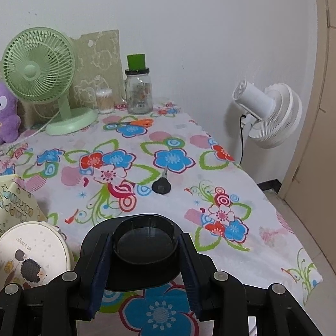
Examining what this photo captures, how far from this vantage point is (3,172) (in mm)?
363

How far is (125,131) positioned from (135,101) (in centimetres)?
12.2

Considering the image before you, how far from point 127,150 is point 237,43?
66.7 centimetres

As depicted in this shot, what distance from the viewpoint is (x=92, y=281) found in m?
0.07

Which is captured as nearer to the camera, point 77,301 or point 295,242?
point 77,301

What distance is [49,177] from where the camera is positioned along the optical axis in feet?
1.13

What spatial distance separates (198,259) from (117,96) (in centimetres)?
67.7

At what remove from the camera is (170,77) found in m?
0.69

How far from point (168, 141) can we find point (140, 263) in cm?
37.1

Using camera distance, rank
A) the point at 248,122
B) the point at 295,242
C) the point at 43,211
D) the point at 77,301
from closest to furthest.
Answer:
the point at 77,301 → the point at 295,242 → the point at 43,211 → the point at 248,122

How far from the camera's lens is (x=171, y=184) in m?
0.33

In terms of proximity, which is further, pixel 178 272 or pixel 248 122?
pixel 248 122

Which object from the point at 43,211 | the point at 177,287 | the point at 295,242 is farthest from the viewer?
the point at 43,211

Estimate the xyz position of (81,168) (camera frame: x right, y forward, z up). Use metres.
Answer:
(-0.168, 0.363, 0.000)

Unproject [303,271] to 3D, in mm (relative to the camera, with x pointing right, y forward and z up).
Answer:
(192, 194, -132)

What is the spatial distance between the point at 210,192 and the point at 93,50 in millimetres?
580

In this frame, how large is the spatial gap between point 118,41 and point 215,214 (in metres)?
0.61

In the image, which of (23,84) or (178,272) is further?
(23,84)

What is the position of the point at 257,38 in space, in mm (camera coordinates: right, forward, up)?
(411, 665, 577)

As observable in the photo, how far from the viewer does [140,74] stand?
51.7cm

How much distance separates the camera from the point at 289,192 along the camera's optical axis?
1214 mm

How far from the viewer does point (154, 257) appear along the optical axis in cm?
10.5

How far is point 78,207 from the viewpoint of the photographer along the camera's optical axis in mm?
285
